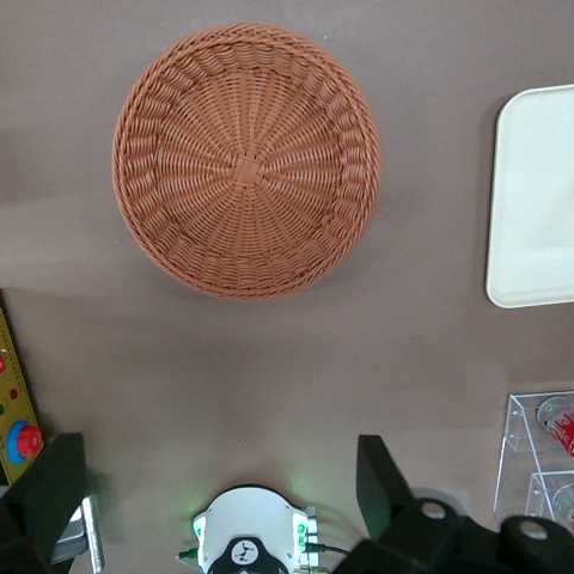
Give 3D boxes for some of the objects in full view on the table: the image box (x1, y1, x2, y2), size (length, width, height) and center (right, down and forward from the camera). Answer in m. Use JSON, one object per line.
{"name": "round wicker basket", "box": [112, 24, 381, 300], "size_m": [0.282, 0.279, 0.060], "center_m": [-0.044, -0.130, 0.529]}

